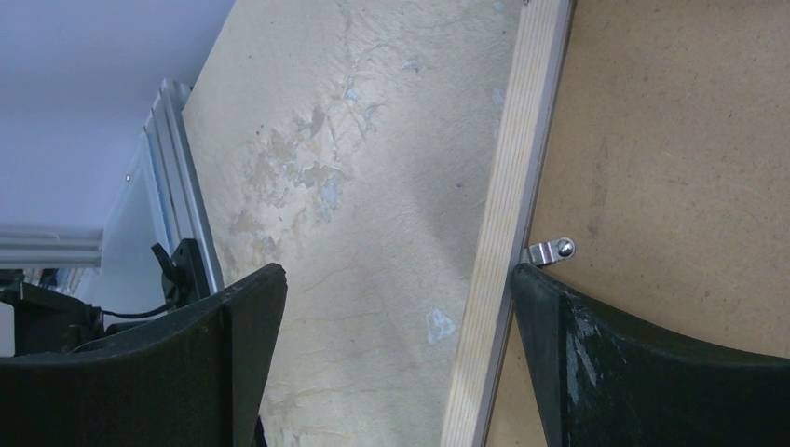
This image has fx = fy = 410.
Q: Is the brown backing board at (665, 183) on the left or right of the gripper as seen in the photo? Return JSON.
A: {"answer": "right"}
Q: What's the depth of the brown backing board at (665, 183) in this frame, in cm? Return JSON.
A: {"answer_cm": 12.7}
